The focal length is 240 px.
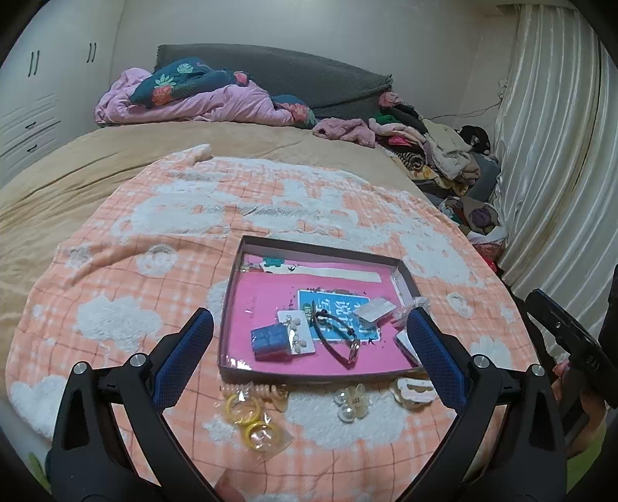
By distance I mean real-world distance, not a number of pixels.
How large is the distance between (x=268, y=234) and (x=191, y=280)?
0.182m

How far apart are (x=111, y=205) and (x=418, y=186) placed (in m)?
1.793

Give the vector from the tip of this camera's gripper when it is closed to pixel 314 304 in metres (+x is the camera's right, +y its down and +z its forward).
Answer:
(0.009, 0.048, 0.198)

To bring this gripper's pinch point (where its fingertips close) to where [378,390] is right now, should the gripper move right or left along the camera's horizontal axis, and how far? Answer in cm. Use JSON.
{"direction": "right", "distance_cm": 9.3}

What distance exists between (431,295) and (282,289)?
0.979 feet

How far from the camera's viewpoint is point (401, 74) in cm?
168.6

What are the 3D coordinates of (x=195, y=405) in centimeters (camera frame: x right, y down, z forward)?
(-12.3, 17.4, 19.5)

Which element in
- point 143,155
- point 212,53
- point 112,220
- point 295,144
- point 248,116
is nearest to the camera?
point 112,220

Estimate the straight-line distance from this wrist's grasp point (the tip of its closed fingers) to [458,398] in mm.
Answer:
93

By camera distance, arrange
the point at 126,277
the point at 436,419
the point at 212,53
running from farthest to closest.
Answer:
the point at 212,53 > the point at 126,277 > the point at 436,419

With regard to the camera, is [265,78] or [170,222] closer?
[170,222]

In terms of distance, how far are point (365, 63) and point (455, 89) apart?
0.998 metres

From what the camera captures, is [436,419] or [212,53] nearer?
[436,419]

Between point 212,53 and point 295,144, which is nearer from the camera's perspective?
point 295,144

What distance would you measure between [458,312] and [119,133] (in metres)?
1.576

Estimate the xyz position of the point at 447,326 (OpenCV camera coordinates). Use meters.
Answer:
(0.254, 0.148, 0.365)

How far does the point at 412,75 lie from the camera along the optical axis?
1678 mm

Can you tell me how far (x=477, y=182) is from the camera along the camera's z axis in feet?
5.040

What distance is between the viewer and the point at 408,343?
1.002 feet

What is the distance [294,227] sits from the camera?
501mm

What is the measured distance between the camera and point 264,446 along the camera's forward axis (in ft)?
0.590

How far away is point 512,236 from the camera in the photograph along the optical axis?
50.83 inches

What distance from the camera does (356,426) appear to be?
22.1cm

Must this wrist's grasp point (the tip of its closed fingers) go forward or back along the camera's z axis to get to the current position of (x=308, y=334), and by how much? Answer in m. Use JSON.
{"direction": "forward", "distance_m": 0.166}

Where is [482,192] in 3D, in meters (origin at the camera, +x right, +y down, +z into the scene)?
(1.438, -0.446, 1.550)

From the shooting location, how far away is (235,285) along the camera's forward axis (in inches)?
13.23

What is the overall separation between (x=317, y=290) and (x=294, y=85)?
1922mm
